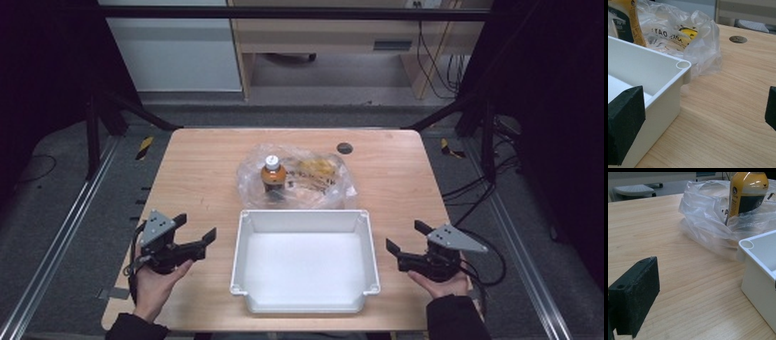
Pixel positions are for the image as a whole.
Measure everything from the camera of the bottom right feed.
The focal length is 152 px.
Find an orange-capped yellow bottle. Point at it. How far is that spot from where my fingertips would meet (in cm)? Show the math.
Where the fingertips would meet: at (715, 264), depth ~ 11.2 cm
Orange-capped yellow bottle: at (748, 193), depth ~ 22.4 cm
Forward = object depth - fingertip depth = 22.4 - 11.2 = 11.2 cm
Right of the fingertips ~ 5.9 cm
Down from the fingertips ~ -9.9 cm
Distance = sqrt(forward**2 + right**2 + down**2) = sqrt(11.2**2 + 5.9**2 + (-9.9)**2) = 16.1 cm
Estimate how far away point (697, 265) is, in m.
0.265
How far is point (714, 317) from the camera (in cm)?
19.9
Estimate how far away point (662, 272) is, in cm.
24.9
